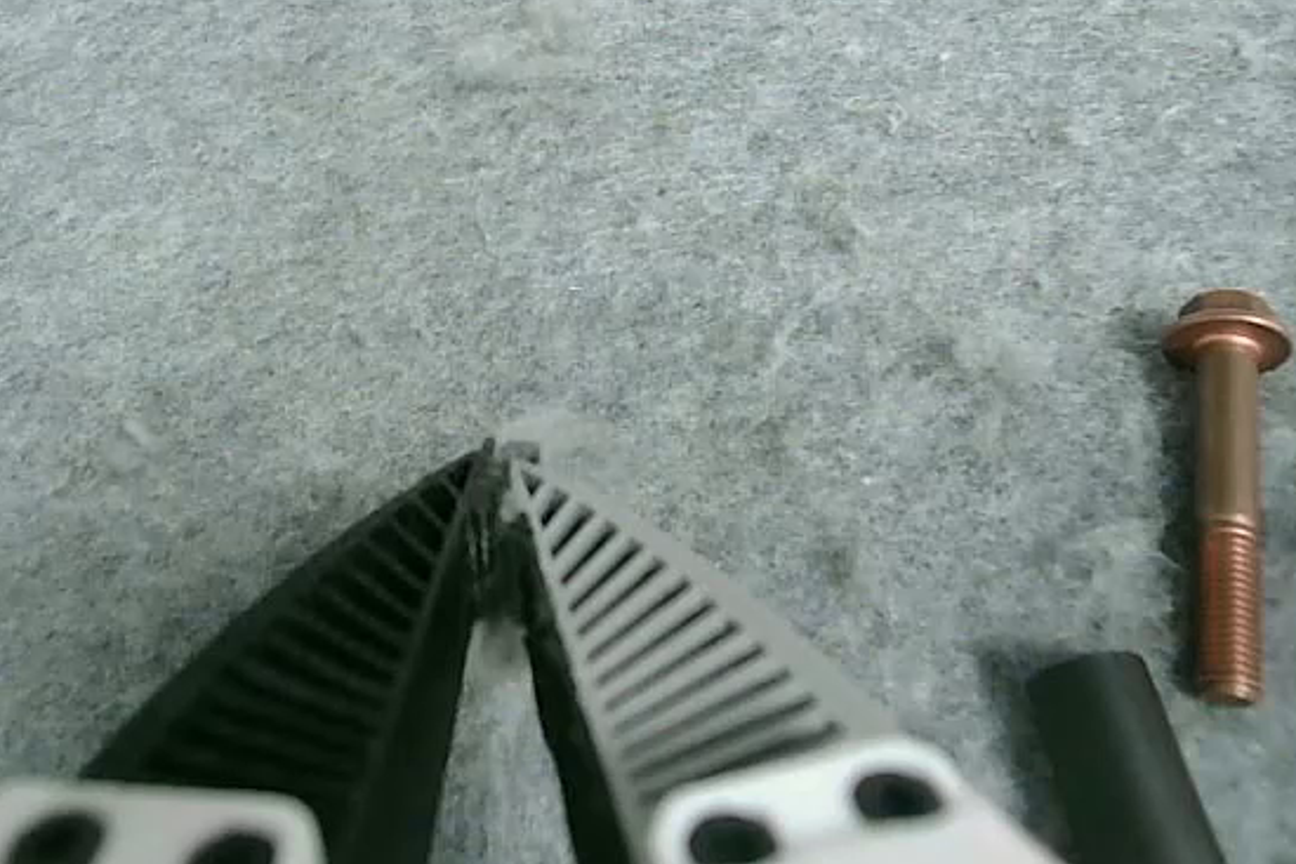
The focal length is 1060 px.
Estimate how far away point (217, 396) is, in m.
0.235
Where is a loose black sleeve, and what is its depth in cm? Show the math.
Location: (1129, 766)
Edge pixels: (1057, 809), (1184, 758)
Size in the image = √((1184 − 1057)² + (809 − 758)²) = 137 px
True size ≈ 1.9 cm
Depth = focal length × true size / size in the image = 1060 × 1.9 / 137 = 14.7 cm
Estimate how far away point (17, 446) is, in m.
0.235
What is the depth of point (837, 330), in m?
0.218
